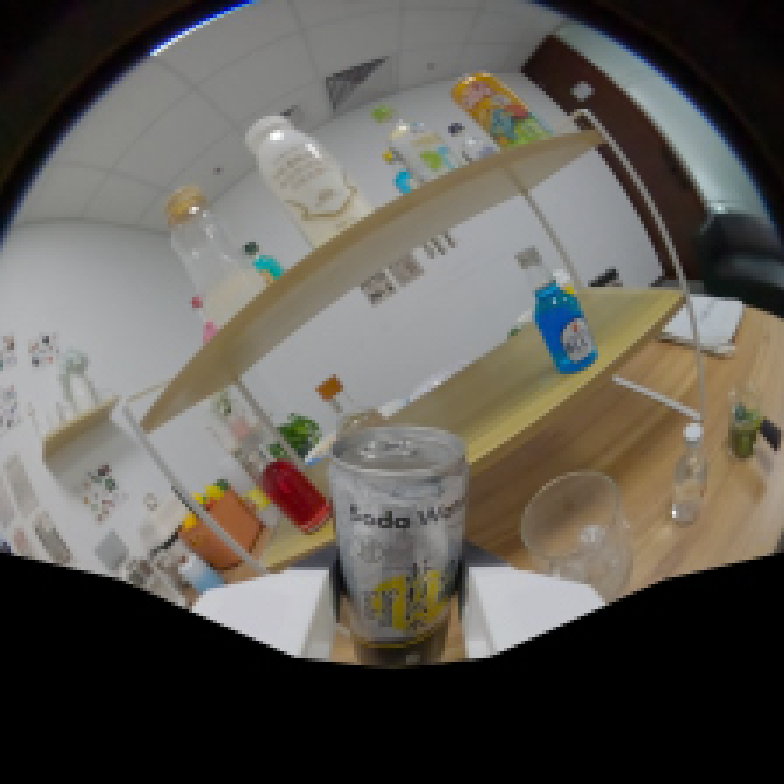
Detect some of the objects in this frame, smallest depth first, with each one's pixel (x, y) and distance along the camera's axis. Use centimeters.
1. white bottle: [421, 148], 16.1 cm
2. white bottle: [316, 190], 16.4 cm
3. glass bottle with cork: [222, 281], 18.4 cm
4. blue bottle: [561, 323], 19.2 cm
5. small clear glass bottle: [351, 414], 21.8 cm
6. red bottle: [281, 481], 22.8 cm
7. blue bottle: [400, 176], 25.5 cm
8. blue bottle: [264, 264], 28.0 cm
9. blue bottle: [194, 572], 48.6 cm
10. brown box: [232, 512], 64.9 cm

